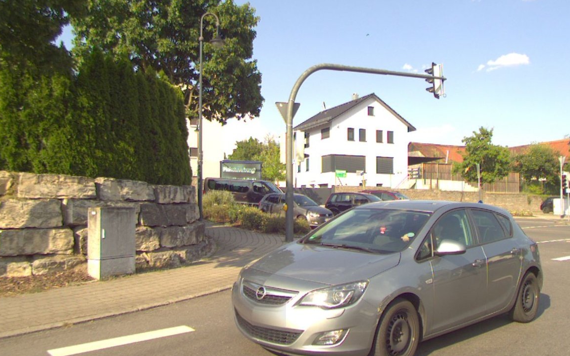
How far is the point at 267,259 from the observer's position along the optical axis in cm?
501

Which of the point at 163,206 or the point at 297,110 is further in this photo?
the point at 297,110

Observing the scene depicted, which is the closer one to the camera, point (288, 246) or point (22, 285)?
point (288, 246)

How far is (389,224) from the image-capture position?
5.61 m

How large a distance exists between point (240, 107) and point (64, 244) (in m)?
10.5

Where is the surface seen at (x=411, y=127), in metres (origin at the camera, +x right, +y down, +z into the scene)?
(14.44, -5.60, 56.78)

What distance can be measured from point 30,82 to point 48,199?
2.23m

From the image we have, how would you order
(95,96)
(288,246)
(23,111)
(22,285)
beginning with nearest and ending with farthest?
(288,246) < (22,285) < (23,111) < (95,96)

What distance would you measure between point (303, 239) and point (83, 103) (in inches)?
246

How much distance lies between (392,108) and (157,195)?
47657mm

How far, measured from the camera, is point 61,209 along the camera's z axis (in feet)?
29.4

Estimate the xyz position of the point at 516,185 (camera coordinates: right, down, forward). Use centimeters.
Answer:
(2782, 87, 5978)

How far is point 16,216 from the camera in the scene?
26.9 ft

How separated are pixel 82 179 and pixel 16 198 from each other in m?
1.20

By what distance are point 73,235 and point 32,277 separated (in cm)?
118

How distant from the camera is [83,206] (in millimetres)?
8955

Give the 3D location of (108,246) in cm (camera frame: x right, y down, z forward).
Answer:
(-300, 113, 827)

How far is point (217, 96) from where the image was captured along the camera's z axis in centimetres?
1969

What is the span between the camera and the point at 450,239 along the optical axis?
4801 millimetres

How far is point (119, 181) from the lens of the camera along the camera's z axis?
32.1 ft

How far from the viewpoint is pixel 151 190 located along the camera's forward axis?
1045cm

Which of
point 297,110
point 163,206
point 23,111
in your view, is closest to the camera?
point 23,111

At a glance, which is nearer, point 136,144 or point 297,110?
point 136,144
